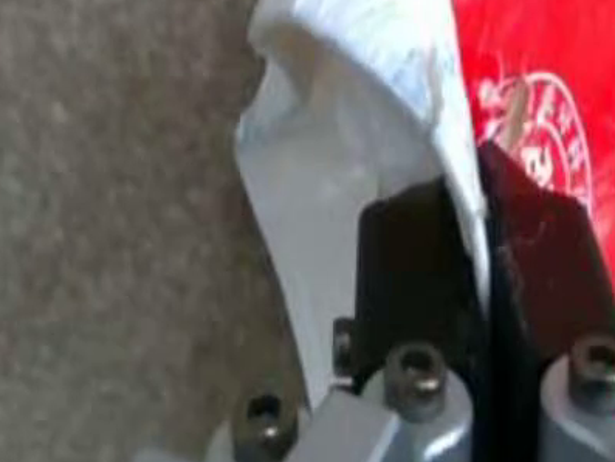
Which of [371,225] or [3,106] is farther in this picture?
[3,106]

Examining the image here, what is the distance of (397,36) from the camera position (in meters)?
0.107

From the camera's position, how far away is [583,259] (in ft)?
0.344

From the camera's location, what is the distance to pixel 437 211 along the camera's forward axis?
11.4cm

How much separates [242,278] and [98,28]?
46mm

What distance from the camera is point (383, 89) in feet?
0.357

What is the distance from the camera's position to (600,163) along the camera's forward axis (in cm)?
15.4

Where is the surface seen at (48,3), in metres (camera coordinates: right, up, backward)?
(-0.048, 0.032, -0.146)

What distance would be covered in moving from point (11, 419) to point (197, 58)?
2.57 inches

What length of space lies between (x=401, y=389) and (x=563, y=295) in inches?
1.07

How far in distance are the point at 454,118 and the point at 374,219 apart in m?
0.017

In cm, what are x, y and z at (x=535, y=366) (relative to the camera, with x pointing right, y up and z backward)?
(2.9, -1.3, -9.4)

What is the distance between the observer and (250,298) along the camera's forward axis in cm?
16.0

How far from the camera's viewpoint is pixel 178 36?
0.149 meters

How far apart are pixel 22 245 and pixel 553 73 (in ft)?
0.350

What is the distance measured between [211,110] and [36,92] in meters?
0.032

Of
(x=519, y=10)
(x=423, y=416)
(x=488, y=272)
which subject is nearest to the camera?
(x=423, y=416)

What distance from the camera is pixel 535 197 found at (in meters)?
0.116

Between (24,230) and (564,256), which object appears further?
(24,230)

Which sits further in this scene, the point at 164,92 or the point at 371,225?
the point at 164,92

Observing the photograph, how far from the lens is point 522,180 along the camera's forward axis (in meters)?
0.119

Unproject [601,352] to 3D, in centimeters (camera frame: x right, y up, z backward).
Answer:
(3.6, -1.1, -9.0)

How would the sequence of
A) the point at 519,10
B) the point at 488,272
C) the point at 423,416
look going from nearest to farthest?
1. the point at 423,416
2. the point at 488,272
3. the point at 519,10
